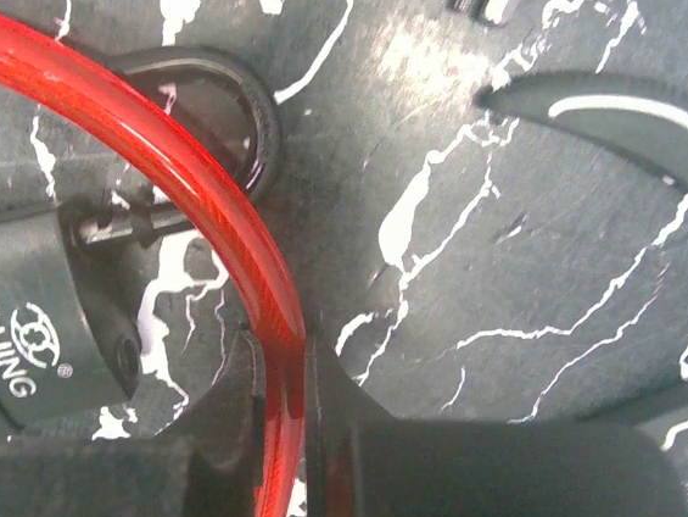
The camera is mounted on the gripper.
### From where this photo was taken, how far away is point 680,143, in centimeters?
12.8

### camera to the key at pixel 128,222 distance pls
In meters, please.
0.122

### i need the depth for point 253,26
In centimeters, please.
12.1

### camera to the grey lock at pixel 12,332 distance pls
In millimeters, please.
115

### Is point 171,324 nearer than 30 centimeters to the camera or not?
yes

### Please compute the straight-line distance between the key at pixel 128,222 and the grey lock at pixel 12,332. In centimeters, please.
3.7

